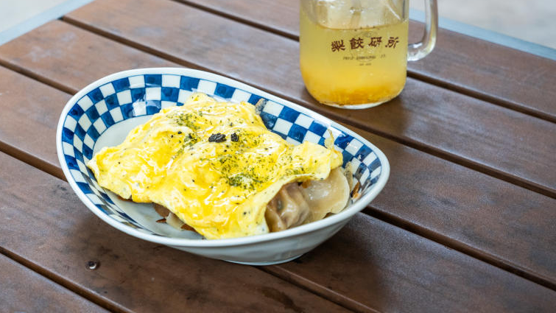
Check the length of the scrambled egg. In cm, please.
about 15.3 cm
